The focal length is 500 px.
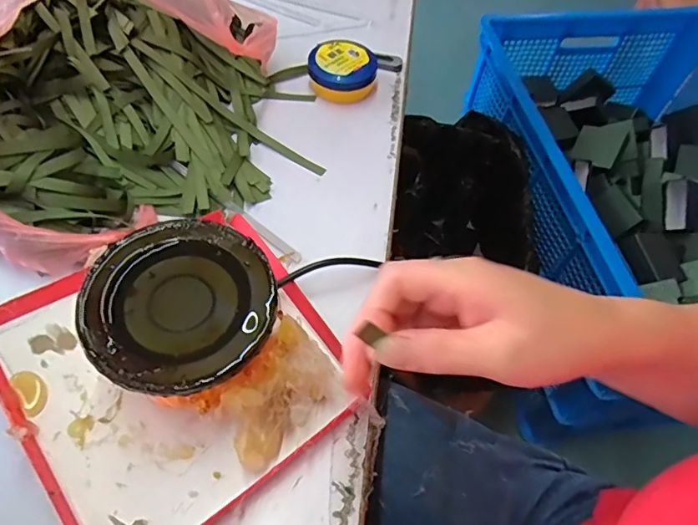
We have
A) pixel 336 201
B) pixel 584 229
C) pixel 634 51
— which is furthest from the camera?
pixel 634 51

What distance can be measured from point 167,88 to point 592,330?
0.429 m

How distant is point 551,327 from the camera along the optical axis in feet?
0.776

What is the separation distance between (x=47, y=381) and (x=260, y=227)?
19.6cm

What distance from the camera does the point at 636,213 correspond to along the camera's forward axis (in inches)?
36.09

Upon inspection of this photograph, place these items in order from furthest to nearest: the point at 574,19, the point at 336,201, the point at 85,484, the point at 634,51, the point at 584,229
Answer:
the point at 634,51 → the point at 574,19 → the point at 584,229 → the point at 336,201 → the point at 85,484

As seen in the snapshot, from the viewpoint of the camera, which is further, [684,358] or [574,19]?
[574,19]

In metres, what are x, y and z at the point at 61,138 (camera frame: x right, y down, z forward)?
(-0.249, -0.107, 0.432)

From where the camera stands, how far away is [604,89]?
48.23 inches

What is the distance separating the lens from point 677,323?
0.891 ft

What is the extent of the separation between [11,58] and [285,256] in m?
0.299

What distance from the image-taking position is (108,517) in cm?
30.2

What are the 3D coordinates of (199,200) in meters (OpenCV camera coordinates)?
(-0.132, -0.055, 0.442)

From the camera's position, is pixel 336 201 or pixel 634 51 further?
pixel 634 51

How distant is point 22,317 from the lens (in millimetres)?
353

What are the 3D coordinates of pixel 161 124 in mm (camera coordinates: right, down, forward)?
(-178, -131, 475)

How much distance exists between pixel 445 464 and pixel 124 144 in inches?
16.51

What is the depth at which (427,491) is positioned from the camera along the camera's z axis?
18.43 inches

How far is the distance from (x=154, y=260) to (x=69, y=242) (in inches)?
4.35

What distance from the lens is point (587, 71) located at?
1.189m

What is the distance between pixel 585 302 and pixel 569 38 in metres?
1.066

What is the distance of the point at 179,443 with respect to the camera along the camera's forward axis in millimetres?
332

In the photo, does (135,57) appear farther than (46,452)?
Yes
